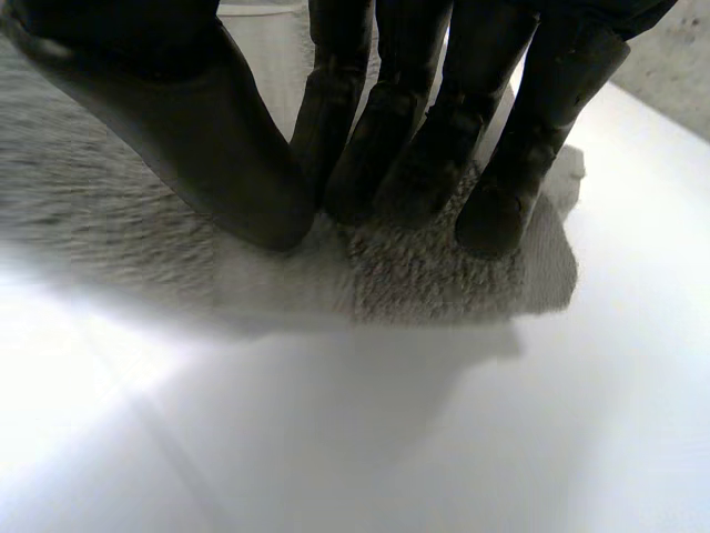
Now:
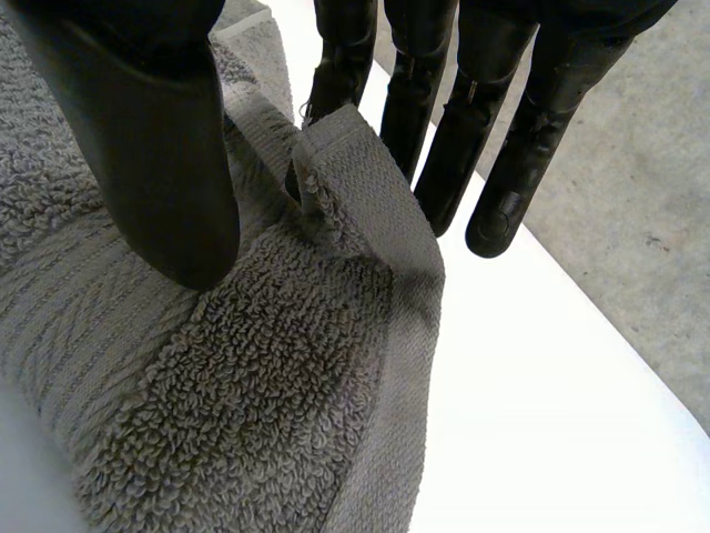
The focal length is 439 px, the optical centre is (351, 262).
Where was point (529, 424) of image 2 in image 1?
out of view
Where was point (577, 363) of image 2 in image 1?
out of view
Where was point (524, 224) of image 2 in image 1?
[706, 140]
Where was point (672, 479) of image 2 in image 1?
out of view
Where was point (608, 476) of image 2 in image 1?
out of view
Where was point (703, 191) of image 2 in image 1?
out of view
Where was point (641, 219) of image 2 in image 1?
out of view
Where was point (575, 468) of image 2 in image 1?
out of view
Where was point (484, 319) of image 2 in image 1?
[666, 307]
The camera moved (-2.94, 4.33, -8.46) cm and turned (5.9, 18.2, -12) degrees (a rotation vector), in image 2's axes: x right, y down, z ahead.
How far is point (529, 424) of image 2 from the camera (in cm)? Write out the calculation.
Same point in image 1: out of view, so can't triangulate
Depth ≈ 38.6 cm
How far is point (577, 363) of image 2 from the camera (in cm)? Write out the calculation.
Same point in image 1: out of view, so can't triangulate
Depth ≈ 48.6 cm
